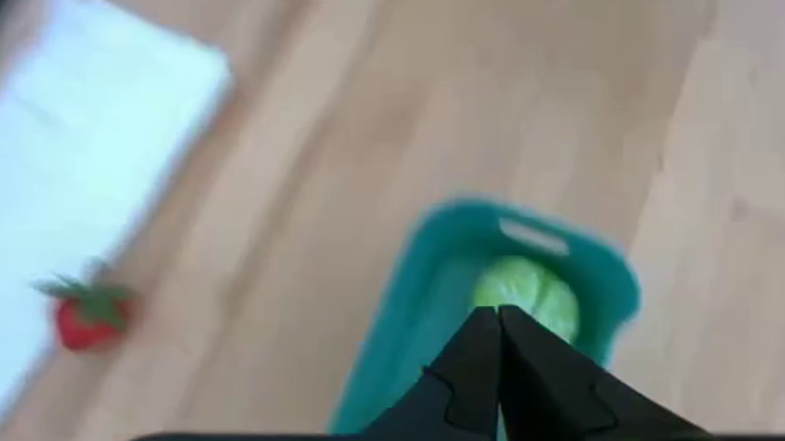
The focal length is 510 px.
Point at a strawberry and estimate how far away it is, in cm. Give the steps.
Position in the image: (91, 308)
Opposite edges: (83, 284), (103, 341)
Size in pixels = sqrt((103 - 83)^2 + (341 - 284)^2) = 60 px
Actual size: about 3.0 cm
Distance from the camera = focal length * actual size / size in pixels = 510 * 3.0 / 60 = 25.5 cm
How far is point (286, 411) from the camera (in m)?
0.27
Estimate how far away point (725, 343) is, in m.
0.27
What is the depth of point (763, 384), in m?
0.27
